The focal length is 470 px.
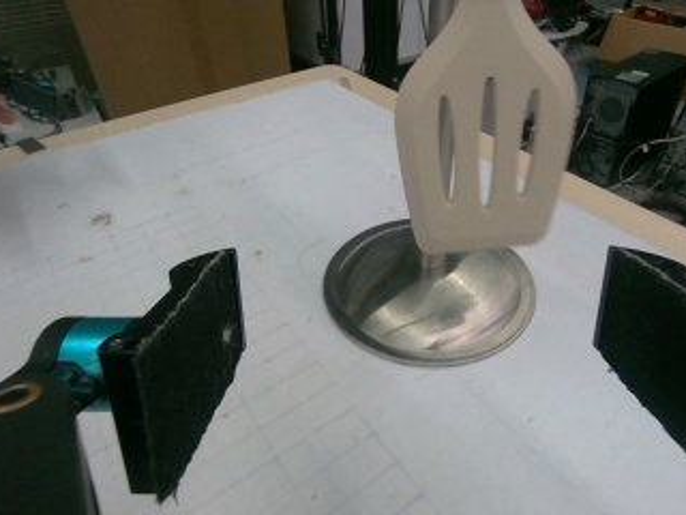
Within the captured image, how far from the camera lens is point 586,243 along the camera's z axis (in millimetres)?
349

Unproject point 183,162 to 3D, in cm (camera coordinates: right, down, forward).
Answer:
(-16.5, -9.9, 49.5)

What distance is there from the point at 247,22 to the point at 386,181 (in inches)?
66.13

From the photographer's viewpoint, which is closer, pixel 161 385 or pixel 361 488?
pixel 161 385

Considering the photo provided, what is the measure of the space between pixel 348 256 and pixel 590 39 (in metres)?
2.95

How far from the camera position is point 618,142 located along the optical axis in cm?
140.4

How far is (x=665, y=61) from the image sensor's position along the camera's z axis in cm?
143.1

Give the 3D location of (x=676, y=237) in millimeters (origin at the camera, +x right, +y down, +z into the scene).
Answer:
(280, -17, 373)

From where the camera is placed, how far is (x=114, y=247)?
386 mm

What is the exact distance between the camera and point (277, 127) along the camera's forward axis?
547 mm

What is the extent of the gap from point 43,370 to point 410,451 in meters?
0.20

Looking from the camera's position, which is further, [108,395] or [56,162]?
[56,162]

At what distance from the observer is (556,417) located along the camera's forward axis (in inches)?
9.50

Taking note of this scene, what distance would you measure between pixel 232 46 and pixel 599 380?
192.6cm

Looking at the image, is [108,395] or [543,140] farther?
[543,140]

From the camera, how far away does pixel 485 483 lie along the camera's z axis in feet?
0.72

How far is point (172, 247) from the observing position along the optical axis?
38.1 centimetres

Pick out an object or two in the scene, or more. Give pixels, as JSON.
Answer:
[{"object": "spatula", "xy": [485, 134]}]
